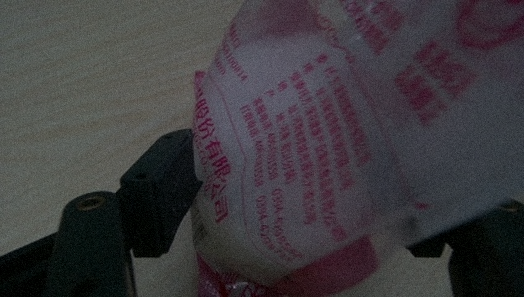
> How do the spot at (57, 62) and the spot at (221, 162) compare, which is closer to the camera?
The spot at (221, 162)
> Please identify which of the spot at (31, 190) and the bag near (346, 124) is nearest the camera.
The bag near (346, 124)
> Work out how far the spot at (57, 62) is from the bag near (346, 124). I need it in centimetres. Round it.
Around 21 cm
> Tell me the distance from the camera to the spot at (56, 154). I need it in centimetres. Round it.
Around 14 cm
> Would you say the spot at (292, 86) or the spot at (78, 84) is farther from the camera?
The spot at (78, 84)
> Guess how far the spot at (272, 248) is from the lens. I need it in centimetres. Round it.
Around 7 cm
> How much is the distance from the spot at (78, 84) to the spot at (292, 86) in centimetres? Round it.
Around 17 cm
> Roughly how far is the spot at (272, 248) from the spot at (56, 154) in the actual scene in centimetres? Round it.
Around 14 cm
